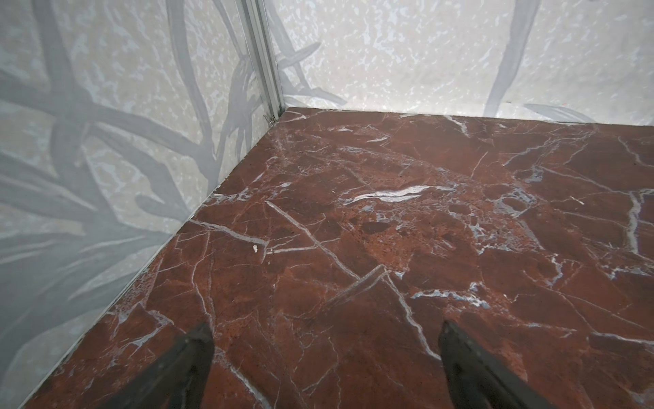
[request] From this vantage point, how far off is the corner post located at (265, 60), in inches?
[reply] 16.2 inches
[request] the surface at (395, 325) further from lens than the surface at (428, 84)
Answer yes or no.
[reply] No
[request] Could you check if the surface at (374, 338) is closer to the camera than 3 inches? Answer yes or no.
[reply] No
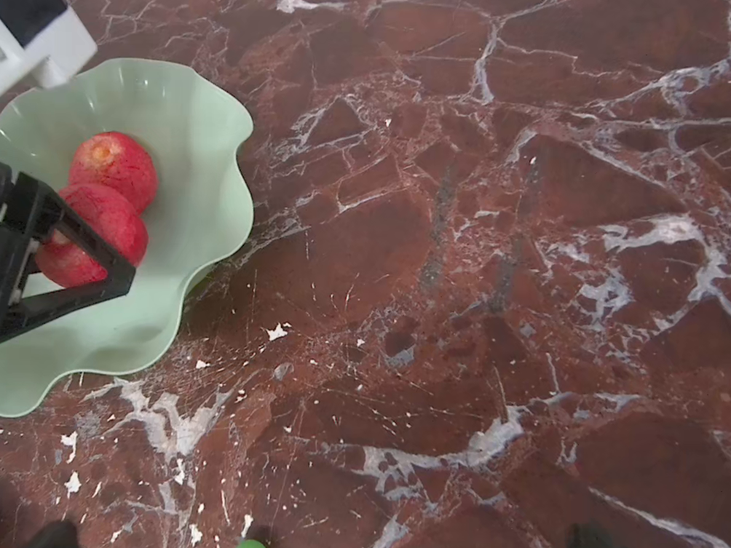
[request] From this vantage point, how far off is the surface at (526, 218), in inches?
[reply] 12.5 inches
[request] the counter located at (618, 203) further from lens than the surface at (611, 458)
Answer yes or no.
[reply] Yes
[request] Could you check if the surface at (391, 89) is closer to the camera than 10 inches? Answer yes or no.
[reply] No
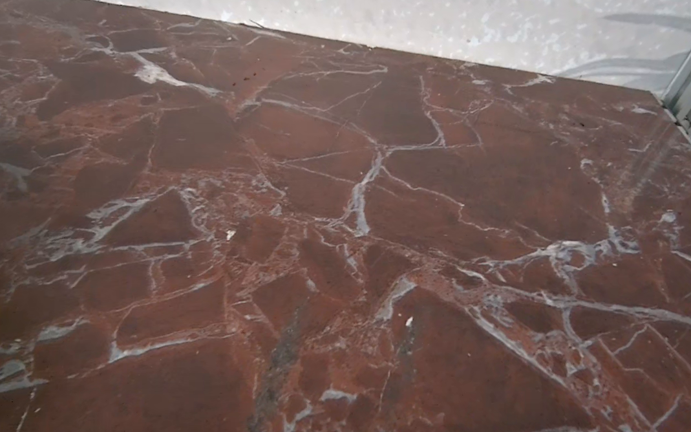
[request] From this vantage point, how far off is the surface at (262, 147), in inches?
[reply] 11.3 inches
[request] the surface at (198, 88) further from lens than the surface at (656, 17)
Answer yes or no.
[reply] No
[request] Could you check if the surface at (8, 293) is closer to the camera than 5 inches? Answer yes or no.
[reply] No
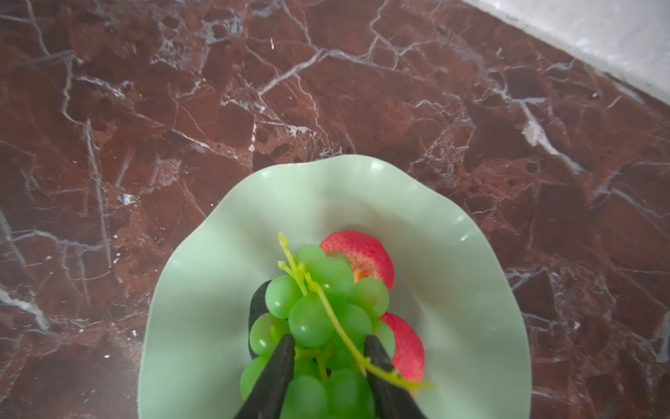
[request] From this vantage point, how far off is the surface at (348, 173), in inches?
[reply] 6.5 inches
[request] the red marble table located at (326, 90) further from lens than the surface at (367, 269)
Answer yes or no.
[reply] Yes
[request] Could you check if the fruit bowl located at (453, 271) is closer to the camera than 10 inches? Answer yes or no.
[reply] Yes
